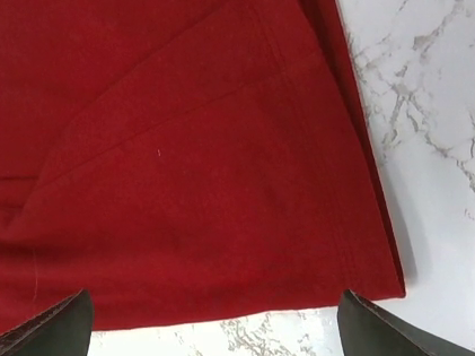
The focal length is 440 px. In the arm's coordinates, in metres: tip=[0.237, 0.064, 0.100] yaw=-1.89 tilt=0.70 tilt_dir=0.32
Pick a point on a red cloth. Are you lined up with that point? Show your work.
Red cloth: pixel (144, 139)
Going straight down, the gripper lands at: (293, 234)
Error right in the picture ~ -0.086 m
Error up in the picture ~ 0.044 m
Picture right, in the arm's axes = (cos(yaw), sin(yaw)) = (cos(-1.89), sin(-1.89)) = (-0.314, -0.949)
Picture up, in the arm's axes = (-sin(yaw), cos(yaw)) = (0.949, -0.314)
Move = error right * picture right + error up * picture up = -0.086 * (-0.314, -0.949) + 0.044 * (0.949, -0.314) = (0.069, 0.068) m
New position = tip + move = (0.237, 0.064) + (0.069, 0.068) = (0.306, 0.132) m
Length of the move = sqrt(0.069**2 + 0.068**2) = 0.097 m
Lined up (within 0.02 m)? 0.097 >= 0.02, so no
